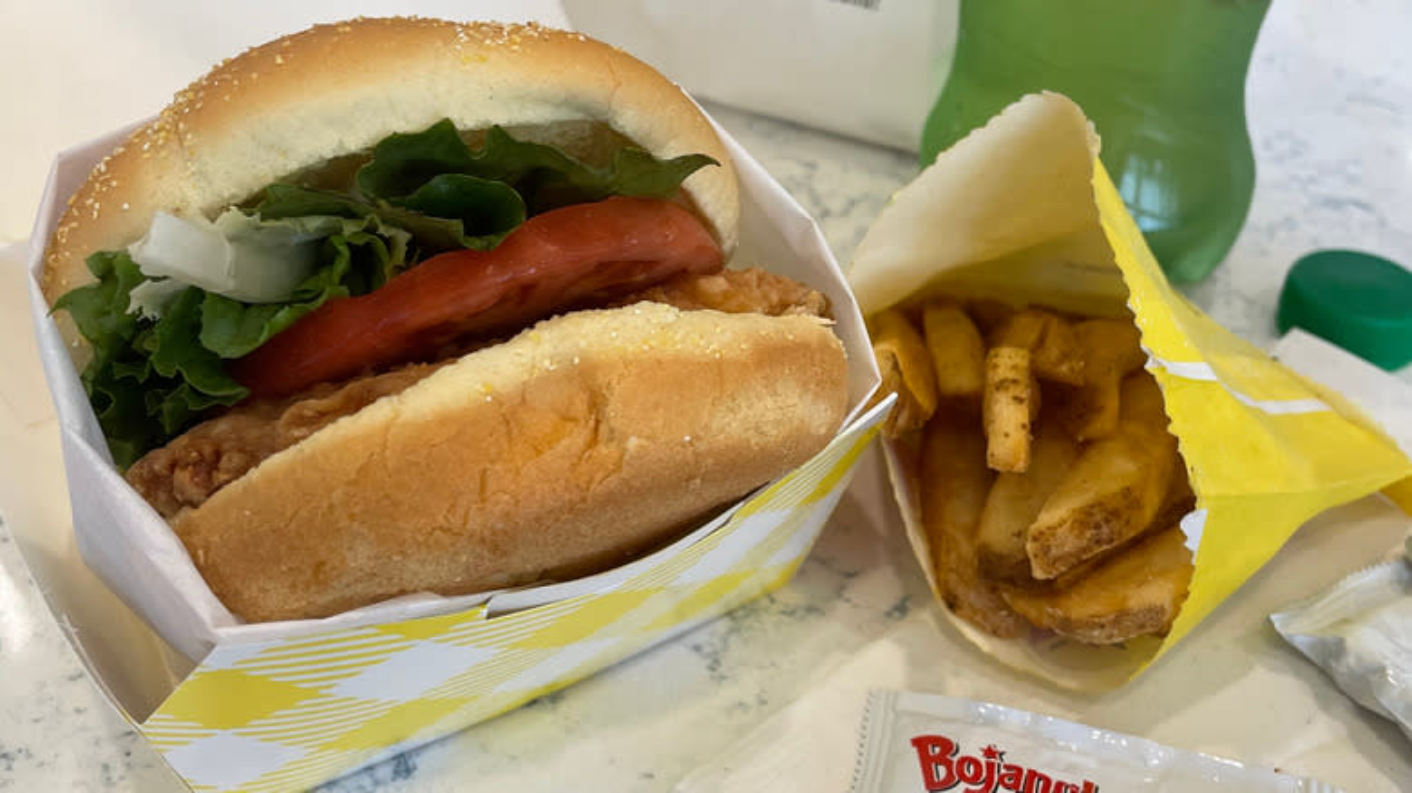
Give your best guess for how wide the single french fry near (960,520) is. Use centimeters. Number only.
1.1
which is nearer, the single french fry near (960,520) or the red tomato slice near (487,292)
red tomato slice
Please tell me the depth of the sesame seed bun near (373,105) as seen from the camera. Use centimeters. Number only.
25.1
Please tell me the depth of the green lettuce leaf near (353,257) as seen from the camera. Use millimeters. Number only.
262
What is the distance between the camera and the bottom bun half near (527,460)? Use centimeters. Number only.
24.6
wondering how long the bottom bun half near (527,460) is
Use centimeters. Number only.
10.3
